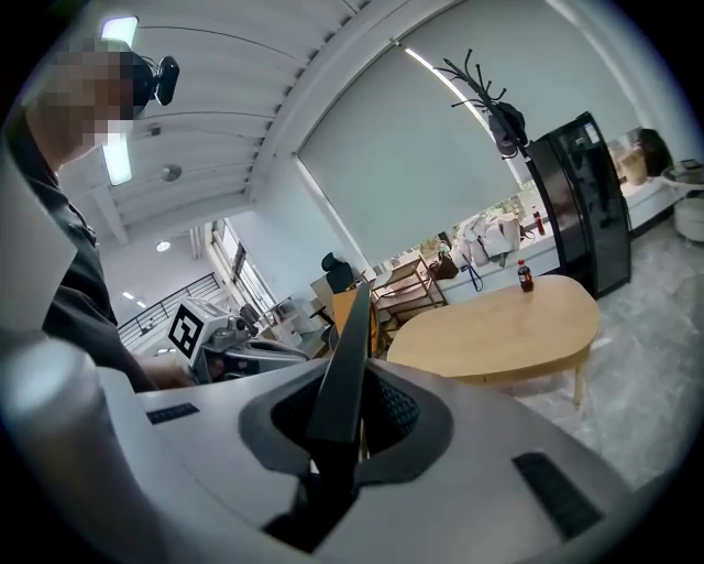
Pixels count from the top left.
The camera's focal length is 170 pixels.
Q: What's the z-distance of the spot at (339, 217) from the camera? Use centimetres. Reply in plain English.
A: Seen from the camera, the spot at (339, 217) lies at a depth of 199.9 cm.
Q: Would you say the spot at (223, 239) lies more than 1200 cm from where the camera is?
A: no
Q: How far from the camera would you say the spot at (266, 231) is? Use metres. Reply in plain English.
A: Along the camera's viewing axis, the spot at (266, 231) is 2.568 m out.
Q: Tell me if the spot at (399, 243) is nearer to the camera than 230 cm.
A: yes
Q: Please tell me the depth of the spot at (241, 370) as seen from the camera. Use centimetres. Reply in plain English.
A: In camera coordinates, the spot at (241, 370) has a depth of 16.9 cm.
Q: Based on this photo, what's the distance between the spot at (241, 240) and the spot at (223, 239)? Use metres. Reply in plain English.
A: From the spot at (241, 240) to the spot at (223, 239) it is 2.349 m.
